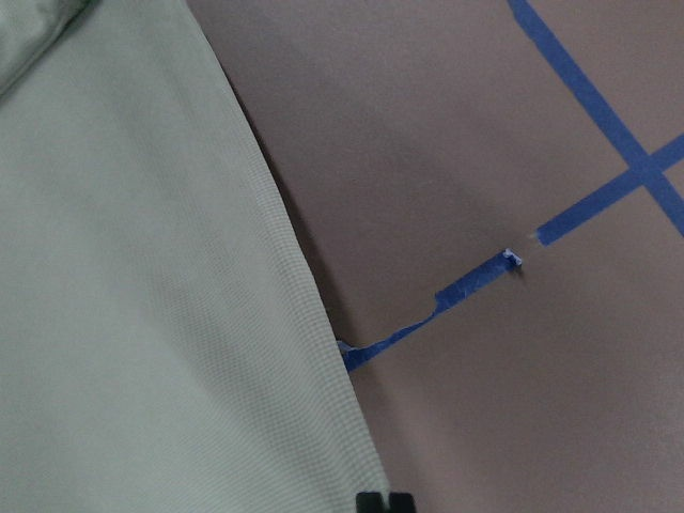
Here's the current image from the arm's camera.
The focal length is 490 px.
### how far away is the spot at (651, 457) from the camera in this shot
Around 23.4 cm.

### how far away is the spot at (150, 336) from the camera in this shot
Around 27.0 cm.

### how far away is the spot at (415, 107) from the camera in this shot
Around 26.8 cm.

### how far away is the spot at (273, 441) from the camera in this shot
Around 21.9 cm.

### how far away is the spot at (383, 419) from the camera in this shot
Around 26.5 cm.

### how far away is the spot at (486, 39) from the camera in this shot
Around 26.1 cm.

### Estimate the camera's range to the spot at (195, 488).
Estimated at 25.0 cm.

